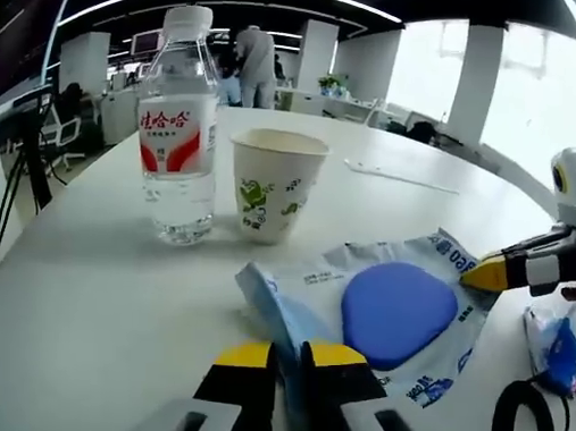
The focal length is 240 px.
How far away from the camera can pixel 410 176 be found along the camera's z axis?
0.454 meters

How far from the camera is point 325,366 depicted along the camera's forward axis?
7.8cm

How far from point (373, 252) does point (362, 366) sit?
12.6 cm

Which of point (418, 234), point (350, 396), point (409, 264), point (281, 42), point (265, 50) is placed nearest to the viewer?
point (350, 396)

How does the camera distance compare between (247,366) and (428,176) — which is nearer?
(247,366)

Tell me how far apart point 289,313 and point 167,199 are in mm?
112

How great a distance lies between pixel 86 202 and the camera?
0.690ft

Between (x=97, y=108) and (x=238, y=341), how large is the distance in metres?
3.577

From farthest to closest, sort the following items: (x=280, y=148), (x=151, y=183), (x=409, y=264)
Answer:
(x=280, y=148) → (x=409, y=264) → (x=151, y=183)

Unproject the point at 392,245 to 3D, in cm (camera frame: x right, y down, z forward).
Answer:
(9.5, 2.6, 20.3)

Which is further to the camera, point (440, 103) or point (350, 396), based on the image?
point (440, 103)

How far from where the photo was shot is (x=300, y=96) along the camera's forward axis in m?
2.789

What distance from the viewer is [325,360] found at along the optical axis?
0.083 meters

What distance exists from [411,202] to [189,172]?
0.317m

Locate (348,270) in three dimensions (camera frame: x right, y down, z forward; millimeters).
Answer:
(46, 41, 174)

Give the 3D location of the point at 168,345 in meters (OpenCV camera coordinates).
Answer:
(-0.068, 0.072, 0.109)

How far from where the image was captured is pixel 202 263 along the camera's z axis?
16.9cm

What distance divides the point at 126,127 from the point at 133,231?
11.003ft

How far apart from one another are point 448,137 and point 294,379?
2813 mm

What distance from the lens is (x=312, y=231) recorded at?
8.90 inches

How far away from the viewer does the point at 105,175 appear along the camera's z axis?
271mm

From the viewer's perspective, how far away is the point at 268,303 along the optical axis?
0.424 ft

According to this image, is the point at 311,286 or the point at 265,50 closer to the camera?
the point at 311,286
